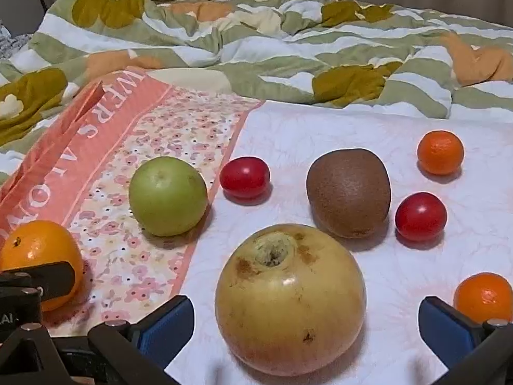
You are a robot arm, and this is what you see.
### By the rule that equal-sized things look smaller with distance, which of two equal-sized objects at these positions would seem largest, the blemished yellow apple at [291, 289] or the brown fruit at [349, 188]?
the blemished yellow apple

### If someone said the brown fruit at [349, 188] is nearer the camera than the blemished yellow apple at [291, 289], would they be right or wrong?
wrong

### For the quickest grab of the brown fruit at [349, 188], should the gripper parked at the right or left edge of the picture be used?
right

